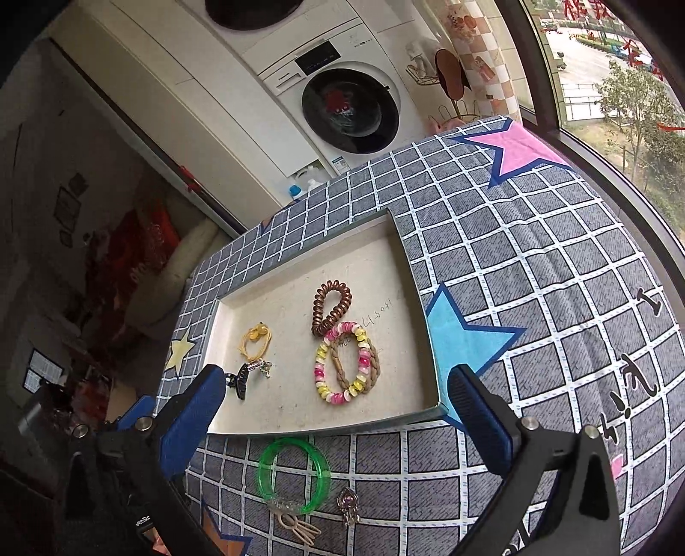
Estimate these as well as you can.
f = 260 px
(1) Give me the direct distance from the black hair clip located at (241, 381) to the small pink heart pendant located at (263, 367). Answer in centimeters. Number only.
Solution: 3.7
(2) Camera distance of the spot at pixel (120, 320)? Answer in centimeters. Number only.
Solution: 195.7
(3) please estimate depth for the small pink heart pendant located at (263, 367)
Answer in centimeters. Number only.
Solution: 27.8
(4) In terms of depth, which comes first from the camera: the spot at pixel (158, 295) or the black hair clip located at (241, 381)?
Solution: black hair clip located at (241, 381)
(5) For this photo, is the spot at pixel (150, 294) or the spot at pixel (364, 506) closer to the camera?
Solution: spot at pixel (364, 506)
